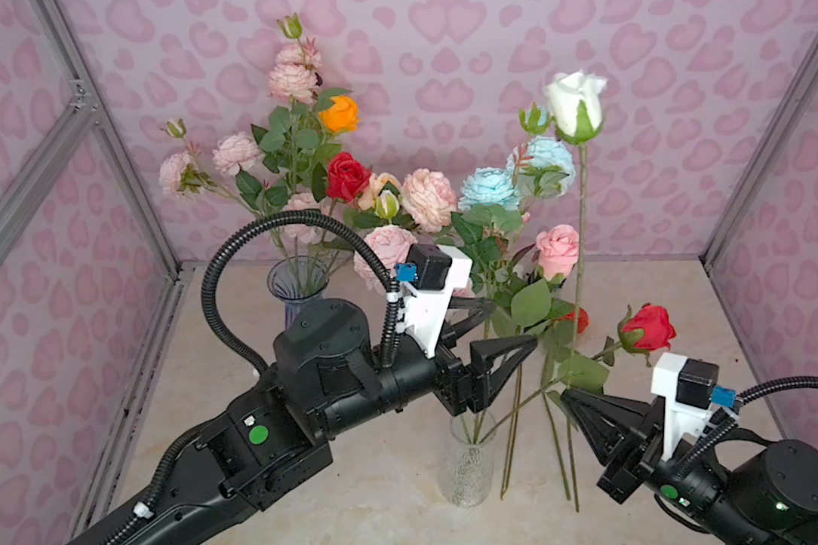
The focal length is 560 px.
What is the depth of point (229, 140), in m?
0.827
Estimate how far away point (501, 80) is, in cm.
97.0
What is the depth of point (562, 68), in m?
0.949
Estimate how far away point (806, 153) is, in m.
0.983
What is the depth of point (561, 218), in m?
1.191
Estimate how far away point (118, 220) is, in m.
1.082
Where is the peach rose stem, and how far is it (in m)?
(377, 182), 0.713 m
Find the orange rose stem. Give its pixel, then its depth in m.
(297, 143), 0.857 m
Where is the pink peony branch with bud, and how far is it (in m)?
(183, 172), 0.855 m
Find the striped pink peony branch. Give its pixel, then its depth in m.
(428, 196), 0.679 m
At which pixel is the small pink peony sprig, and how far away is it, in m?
(295, 73), 0.796 m
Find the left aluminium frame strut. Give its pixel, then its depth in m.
(80, 63), 0.906 m
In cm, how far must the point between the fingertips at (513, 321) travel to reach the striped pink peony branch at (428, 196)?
21.3
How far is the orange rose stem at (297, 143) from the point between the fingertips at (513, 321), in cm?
49.0
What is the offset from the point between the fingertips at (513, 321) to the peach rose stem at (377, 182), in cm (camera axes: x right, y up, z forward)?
-14.2, 17.2, 16.6
